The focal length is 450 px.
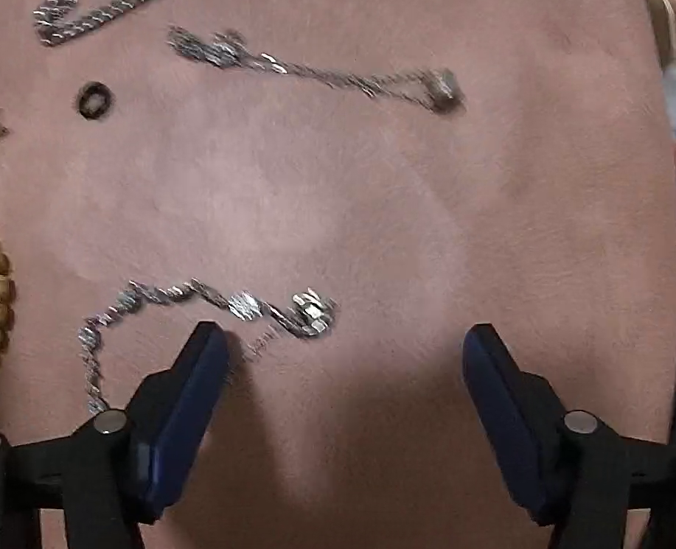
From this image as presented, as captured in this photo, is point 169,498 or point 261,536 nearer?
point 169,498

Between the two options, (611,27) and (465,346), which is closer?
(465,346)

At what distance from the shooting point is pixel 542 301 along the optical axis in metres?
0.13

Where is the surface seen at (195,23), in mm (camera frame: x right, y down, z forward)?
(-51, -87, 137)

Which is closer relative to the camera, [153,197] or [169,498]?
[169,498]

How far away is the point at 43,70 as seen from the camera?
0.14m

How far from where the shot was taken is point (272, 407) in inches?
4.88

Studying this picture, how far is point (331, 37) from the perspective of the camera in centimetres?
13.5

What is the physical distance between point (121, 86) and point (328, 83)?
7.3cm

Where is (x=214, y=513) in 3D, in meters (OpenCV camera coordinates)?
(-0.037, 0.073, 0.121)

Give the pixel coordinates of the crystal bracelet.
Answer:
(245, 306)

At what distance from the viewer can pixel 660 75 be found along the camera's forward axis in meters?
0.14

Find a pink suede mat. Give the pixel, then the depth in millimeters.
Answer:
(347, 171), 131 millimeters

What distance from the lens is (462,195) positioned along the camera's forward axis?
12.9 cm

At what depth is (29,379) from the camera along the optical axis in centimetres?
12.5

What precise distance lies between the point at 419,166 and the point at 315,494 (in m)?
0.10

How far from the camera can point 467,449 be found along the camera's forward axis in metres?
0.12

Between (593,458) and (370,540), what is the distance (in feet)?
0.26

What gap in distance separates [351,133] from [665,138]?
119 millimetres
